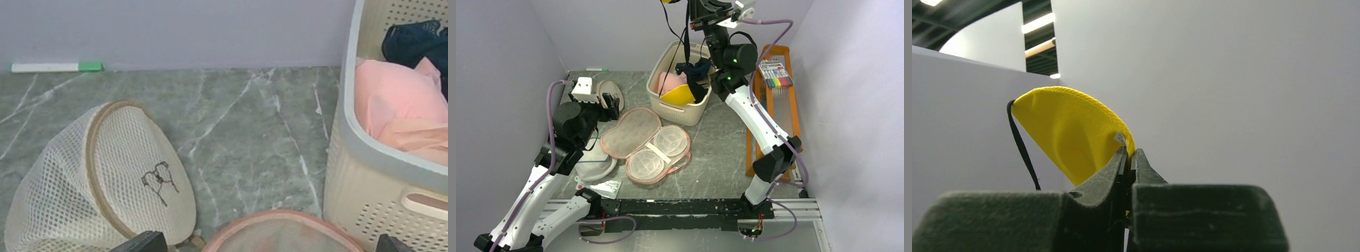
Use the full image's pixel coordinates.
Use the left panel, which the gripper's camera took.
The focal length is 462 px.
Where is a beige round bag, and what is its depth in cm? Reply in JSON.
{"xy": [104, 185], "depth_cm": 41.2}
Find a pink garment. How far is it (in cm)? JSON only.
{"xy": [404, 107], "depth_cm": 48.9}
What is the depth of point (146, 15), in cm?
60.4
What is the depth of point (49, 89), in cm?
62.3
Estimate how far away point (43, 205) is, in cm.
42.2
